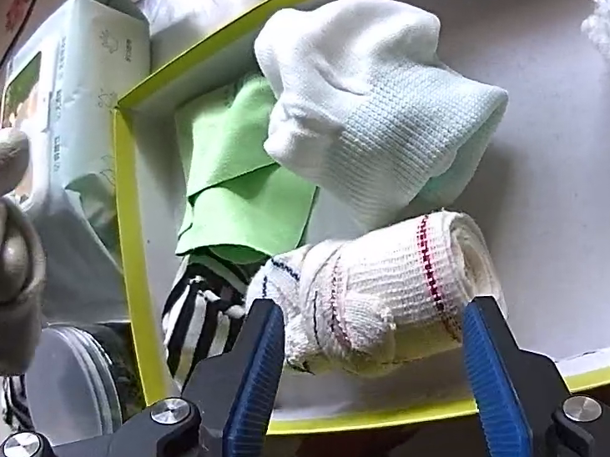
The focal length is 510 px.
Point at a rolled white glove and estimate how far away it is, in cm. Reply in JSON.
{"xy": [395, 280], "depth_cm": 13.7}
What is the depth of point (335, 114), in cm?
15.1
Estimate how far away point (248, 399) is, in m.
0.09
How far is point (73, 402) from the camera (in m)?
0.18
